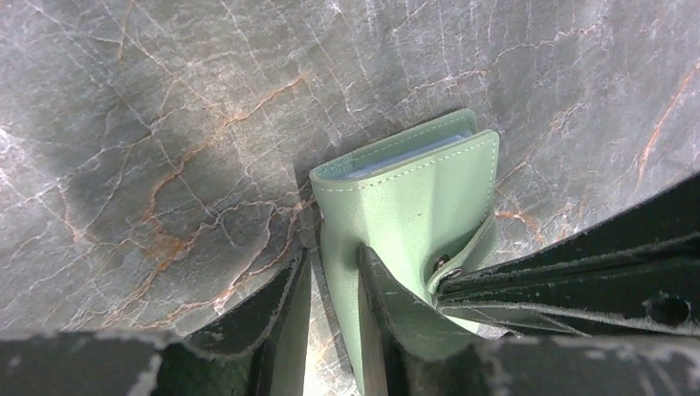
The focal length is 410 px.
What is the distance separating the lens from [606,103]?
231mm

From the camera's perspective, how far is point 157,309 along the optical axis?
0.13 meters

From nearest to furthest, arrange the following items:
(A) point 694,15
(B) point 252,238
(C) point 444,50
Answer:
(B) point 252,238 → (C) point 444,50 → (A) point 694,15

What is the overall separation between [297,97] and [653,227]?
11.2 cm

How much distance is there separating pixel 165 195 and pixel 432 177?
0.09 meters

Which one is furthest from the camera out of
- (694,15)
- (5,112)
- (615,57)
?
(694,15)

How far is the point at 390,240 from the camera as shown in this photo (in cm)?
14.9

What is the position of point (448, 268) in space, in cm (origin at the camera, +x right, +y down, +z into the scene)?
(3.9, 2.8, 16.5)

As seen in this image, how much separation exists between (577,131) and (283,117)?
0.17 metres

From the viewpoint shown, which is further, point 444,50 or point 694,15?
point 694,15

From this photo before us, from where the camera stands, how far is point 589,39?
0.20 metres

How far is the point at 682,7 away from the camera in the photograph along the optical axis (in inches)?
9.58

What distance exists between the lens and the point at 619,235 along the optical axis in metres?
0.13

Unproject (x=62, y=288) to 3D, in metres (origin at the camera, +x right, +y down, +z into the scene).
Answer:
(-0.080, 0.025, 0.111)

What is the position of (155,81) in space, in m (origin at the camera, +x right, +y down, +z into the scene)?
(-0.052, -0.031, 0.109)

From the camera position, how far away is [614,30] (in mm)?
215

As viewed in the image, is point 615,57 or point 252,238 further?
point 615,57

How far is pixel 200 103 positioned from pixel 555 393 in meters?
0.11

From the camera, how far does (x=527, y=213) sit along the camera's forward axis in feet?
0.73

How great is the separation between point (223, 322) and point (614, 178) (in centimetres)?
26.4

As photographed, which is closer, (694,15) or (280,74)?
(280,74)

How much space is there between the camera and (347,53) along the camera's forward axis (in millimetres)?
137

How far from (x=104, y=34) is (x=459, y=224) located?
0.438 ft
